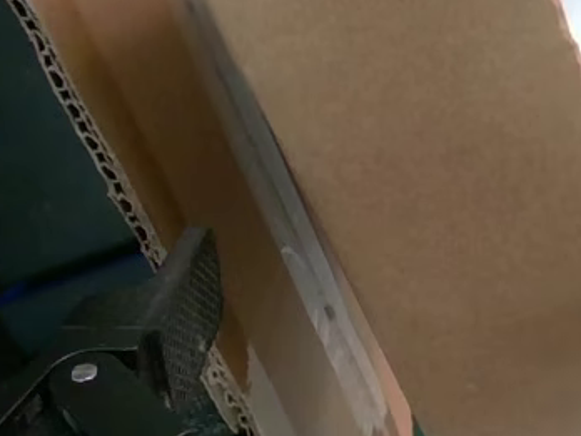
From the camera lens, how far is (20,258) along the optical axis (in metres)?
0.483

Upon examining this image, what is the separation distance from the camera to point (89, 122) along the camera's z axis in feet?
0.550

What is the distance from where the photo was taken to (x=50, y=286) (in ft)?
1.530

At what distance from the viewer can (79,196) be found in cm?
45.9

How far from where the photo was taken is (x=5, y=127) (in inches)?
17.55

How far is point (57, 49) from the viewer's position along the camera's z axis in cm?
16.1
